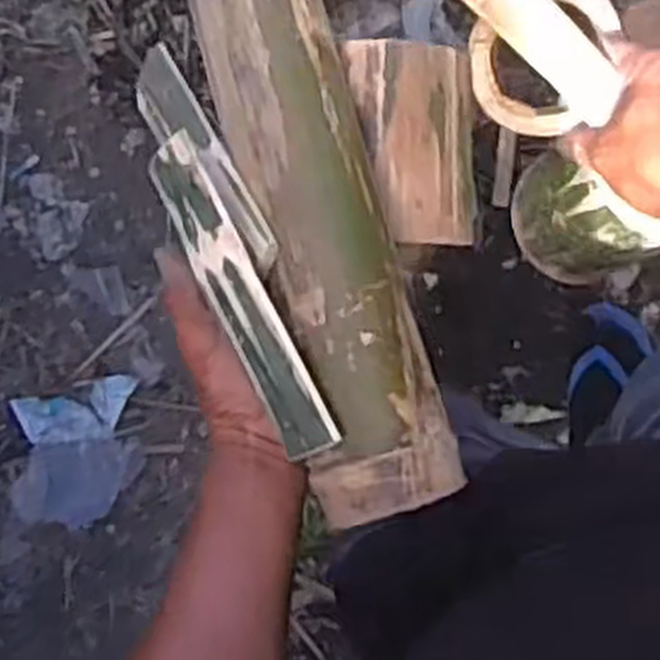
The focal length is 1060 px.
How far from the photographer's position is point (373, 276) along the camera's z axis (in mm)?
519

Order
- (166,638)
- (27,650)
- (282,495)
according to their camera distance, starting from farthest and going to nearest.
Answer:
(27,650) > (282,495) > (166,638)

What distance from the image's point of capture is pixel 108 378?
1585 millimetres

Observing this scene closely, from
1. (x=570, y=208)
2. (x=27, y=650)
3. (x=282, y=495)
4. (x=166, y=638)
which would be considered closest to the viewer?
(x=166, y=638)

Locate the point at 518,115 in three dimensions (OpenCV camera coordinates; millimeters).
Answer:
(110, -125, 613)

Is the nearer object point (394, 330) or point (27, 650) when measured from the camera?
point (394, 330)

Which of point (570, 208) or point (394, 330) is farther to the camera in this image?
point (570, 208)

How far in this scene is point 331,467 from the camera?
50.5 cm

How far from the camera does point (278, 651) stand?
0.50 m

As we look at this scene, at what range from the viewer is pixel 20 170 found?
162.8 centimetres

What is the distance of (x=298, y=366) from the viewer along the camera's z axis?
496 millimetres

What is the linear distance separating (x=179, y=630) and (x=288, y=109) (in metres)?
0.25

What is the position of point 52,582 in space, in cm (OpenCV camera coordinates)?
(-39.1, 35.5, 152.0)

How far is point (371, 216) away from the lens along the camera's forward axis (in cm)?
52.4

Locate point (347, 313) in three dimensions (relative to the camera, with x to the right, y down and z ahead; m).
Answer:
(0.009, -0.008, 0.509)

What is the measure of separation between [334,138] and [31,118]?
1220 mm

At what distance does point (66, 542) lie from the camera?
153.0cm

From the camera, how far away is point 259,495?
0.54 metres

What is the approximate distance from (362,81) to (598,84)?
12.7cm

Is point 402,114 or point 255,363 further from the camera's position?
point 402,114

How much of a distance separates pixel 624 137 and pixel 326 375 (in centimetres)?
19.3

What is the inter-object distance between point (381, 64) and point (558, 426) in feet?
3.05

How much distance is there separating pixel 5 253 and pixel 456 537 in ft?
3.81
